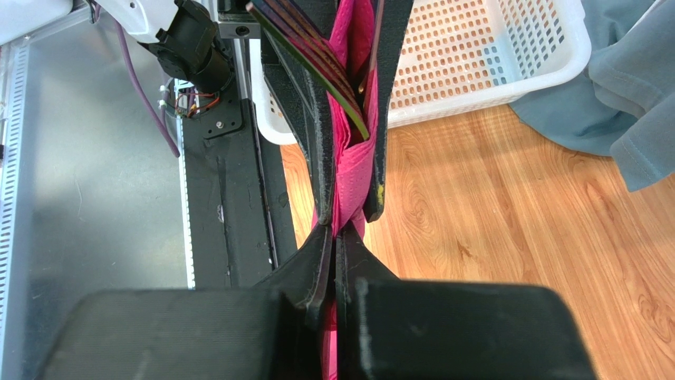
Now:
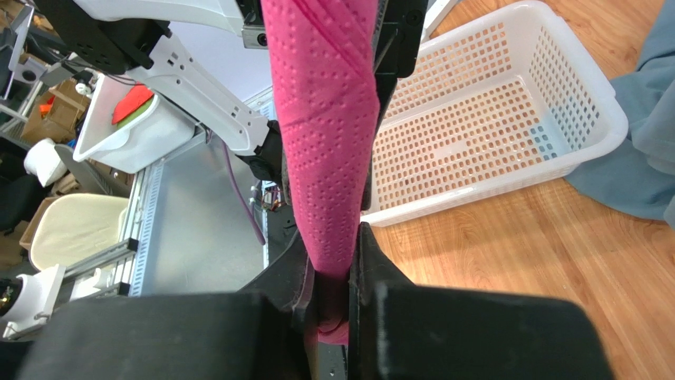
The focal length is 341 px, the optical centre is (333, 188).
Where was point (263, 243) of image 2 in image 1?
[178, 154]
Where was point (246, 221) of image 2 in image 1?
[154, 127]
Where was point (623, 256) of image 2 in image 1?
[548, 184]
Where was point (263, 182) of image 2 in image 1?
[177, 82]
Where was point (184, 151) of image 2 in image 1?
[59, 30]
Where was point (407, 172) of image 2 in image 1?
hidden
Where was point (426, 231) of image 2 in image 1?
hidden
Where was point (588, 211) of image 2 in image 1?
[525, 139]
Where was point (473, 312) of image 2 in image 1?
on the gripper
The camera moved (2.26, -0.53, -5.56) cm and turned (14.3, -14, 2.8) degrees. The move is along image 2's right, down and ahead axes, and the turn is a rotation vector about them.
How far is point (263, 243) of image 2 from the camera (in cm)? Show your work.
Same point in image 1: (178, 154)
Lens distortion: small
With the camera's turn undone = (178, 154) rotated by (-14.3, 14, -2.8) degrees = (270, 245)
Shift in x = 270 - 263 = 7 px, too small to triangulate
Estimated depth ≈ 63.0 cm
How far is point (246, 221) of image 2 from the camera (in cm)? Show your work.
Same point in image 1: (154, 127)
Lens distortion: small
With the camera's turn undone = (154, 127) rotated by (-14.3, 14, -2.8) degrees = (251, 221)
Shift in x = 251 - 246 = 5 px, too small to triangulate
Estimated depth ≈ 68.7 cm
